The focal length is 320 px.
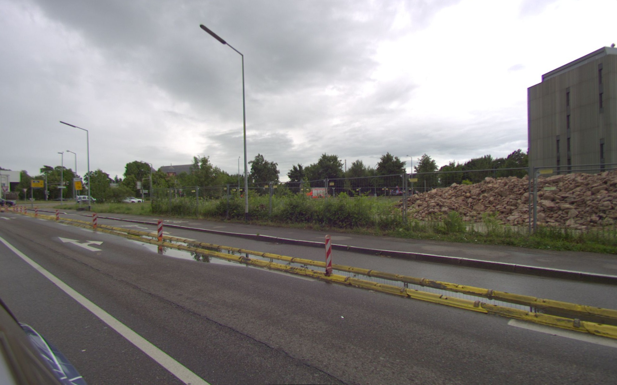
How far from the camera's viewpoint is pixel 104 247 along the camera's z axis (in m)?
9.95

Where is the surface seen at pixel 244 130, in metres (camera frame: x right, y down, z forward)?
(-2.97, -2.93, 15.91)

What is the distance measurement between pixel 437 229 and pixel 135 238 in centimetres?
1044

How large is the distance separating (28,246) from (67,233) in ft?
14.9

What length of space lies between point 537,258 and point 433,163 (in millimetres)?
74053

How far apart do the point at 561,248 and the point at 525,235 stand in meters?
1.00

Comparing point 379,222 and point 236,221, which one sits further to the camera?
point 236,221

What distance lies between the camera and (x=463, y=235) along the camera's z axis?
9.11 metres

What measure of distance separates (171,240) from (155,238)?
4.56 ft

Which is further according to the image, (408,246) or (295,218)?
(295,218)

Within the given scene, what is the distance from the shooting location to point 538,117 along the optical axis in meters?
67.8

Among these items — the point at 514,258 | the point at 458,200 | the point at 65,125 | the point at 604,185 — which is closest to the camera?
the point at 514,258

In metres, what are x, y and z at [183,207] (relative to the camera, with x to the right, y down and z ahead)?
(-8.15, 1.06, 21.70)

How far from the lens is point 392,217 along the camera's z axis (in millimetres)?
10976

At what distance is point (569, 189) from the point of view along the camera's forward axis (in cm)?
1402

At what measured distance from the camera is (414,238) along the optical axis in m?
9.80

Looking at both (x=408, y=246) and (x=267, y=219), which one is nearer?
(x=408, y=246)

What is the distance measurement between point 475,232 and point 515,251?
1499 mm

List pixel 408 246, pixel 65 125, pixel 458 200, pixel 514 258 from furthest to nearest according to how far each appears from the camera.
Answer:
pixel 65 125, pixel 458 200, pixel 408 246, pixel 514 258

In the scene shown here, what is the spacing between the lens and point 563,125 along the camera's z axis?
204ft

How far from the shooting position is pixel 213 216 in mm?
18898

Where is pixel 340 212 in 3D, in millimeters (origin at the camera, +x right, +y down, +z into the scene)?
(1423, 817, 12541)

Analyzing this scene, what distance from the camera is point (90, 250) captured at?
929cm
